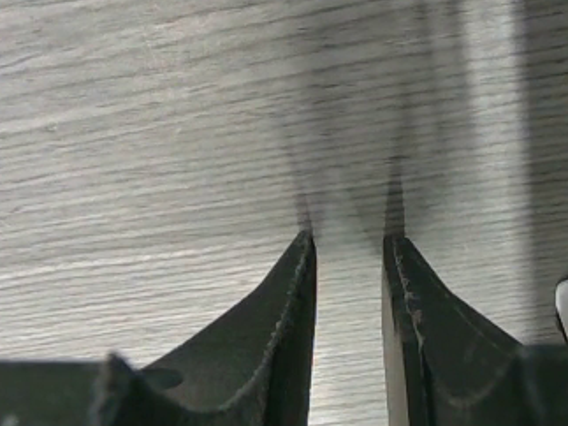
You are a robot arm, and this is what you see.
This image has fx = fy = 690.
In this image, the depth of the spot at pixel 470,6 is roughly 12 cm.
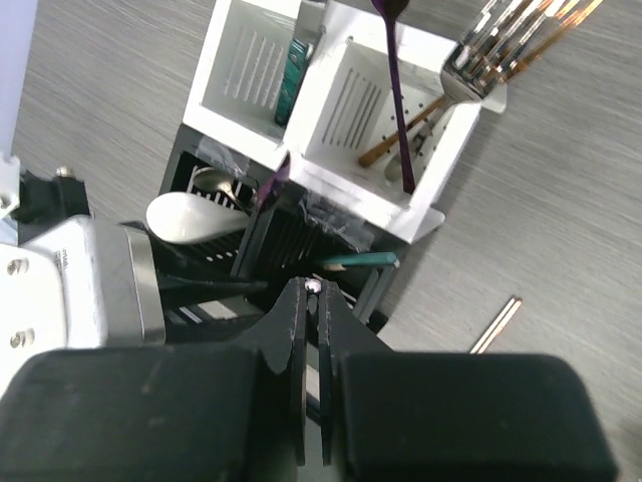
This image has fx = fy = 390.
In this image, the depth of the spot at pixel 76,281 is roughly 10 cm.
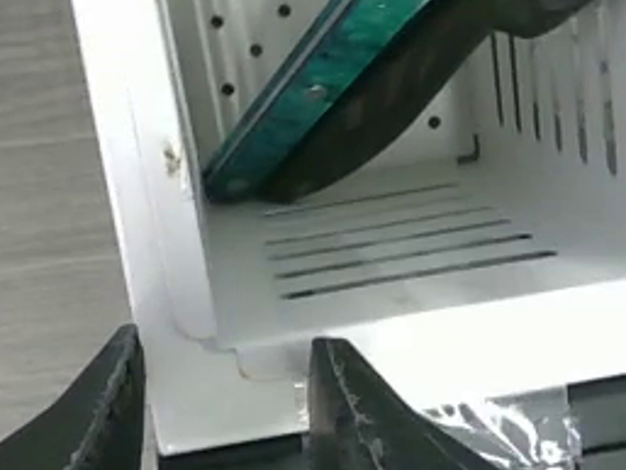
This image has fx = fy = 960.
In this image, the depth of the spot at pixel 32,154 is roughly 27 cm.
